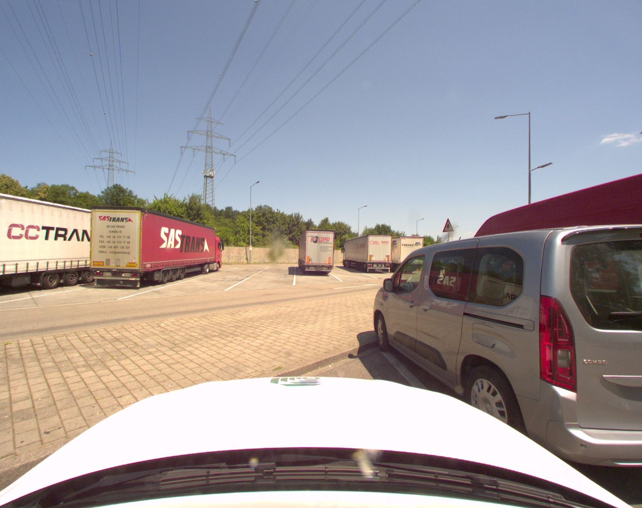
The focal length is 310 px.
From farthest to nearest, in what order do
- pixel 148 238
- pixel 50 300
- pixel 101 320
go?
pixel 148 238, pixel 50 300, pixel 101 320

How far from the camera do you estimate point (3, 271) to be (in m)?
10.9

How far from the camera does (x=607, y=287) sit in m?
2.20

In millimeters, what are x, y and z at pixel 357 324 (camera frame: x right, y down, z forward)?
(746, 1545, 6891)

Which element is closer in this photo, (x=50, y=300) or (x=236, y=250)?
(x=50, y=300)

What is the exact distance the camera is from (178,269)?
1913 cm

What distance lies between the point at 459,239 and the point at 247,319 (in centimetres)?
522

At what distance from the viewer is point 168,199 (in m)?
44.0

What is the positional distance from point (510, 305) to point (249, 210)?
56047 mm

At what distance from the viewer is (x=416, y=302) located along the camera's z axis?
4.00 meters

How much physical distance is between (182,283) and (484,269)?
58.6 feet

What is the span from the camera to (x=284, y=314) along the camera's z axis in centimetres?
780

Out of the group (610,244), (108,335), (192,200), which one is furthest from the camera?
(192,200)

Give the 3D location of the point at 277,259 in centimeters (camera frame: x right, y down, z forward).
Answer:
(-782, 95, 5258)

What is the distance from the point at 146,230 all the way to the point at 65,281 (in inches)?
187

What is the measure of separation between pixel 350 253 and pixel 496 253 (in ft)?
130

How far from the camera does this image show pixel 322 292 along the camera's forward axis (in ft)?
46.2

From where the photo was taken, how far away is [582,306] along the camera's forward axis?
243 cm

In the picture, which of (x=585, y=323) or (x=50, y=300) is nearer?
(x=585, y=323)

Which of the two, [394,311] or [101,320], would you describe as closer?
[394,311]

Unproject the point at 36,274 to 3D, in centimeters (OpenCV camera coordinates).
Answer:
(-1304, 90, 1273)

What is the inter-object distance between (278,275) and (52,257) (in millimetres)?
15905

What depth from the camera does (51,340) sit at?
482 cm
